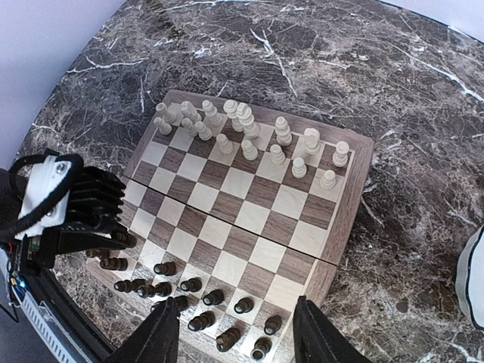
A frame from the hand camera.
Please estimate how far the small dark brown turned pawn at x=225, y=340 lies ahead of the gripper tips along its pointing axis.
About 6.3 cm.
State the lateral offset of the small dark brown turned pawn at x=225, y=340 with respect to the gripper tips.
Left: 0.9 cm.
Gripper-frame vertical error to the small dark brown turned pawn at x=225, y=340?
Down: 13.4 cm.
